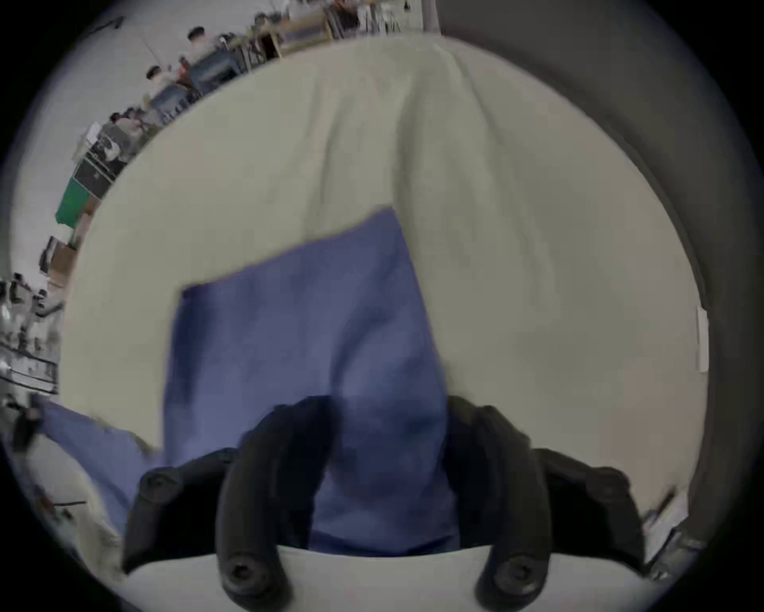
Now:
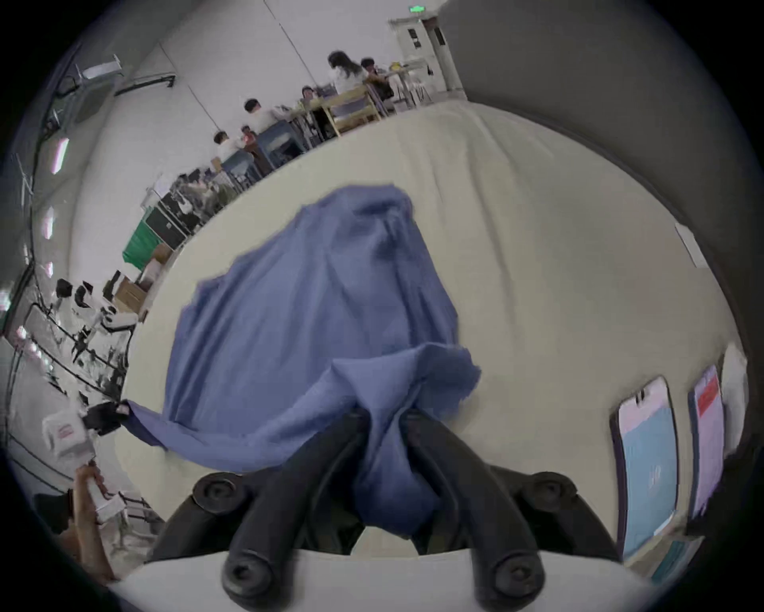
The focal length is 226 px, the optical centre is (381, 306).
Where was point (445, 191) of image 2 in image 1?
[338, 145]
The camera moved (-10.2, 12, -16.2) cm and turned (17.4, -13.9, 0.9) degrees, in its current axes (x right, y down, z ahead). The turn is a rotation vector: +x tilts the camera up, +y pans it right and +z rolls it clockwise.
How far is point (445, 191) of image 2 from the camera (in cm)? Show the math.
In image 1: (338, 145)
Lens distortion: too large to triangulate
Estimated depth ≈ 34.3 cm
